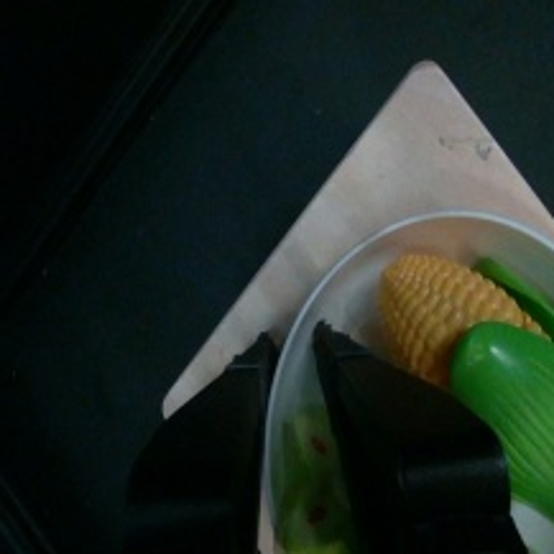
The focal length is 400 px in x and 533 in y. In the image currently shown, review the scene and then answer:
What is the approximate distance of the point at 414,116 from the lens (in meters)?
0.14

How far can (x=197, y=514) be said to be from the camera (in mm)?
69

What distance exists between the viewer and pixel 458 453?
0.07 metres

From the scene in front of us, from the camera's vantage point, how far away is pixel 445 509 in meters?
0.07
